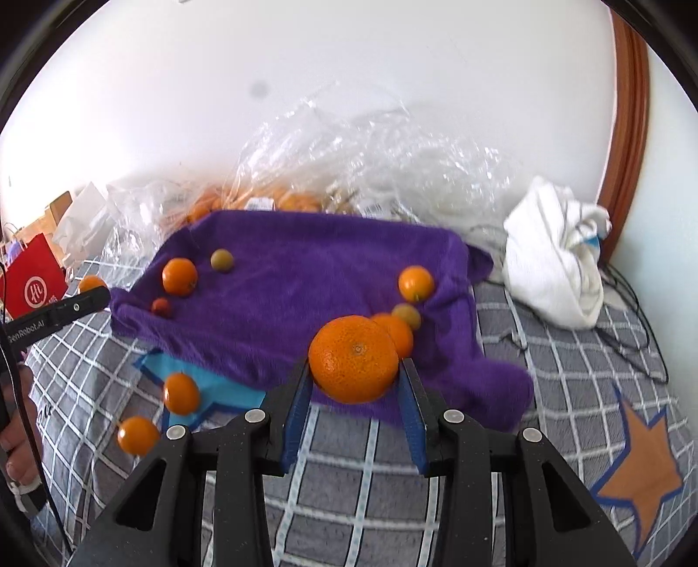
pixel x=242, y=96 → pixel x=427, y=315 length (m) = 0.455
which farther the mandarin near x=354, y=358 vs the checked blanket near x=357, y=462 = checked blanket
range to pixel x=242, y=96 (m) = 0.337
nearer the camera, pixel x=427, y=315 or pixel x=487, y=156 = pixel x=427, y=315
